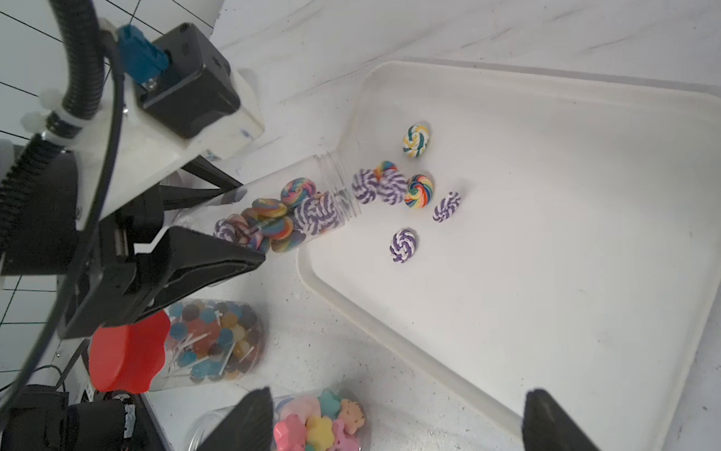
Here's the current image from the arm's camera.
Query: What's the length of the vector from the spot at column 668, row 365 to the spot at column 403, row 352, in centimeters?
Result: 17.0 cm
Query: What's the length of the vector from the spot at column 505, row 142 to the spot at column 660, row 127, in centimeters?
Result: 9.9 cm
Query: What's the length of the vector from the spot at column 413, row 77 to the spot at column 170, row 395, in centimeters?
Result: 45.2 cm
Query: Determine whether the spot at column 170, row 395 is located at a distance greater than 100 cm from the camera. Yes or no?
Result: no
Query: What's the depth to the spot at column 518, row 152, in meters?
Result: 0.266 m
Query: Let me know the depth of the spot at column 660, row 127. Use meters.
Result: 0.212 m
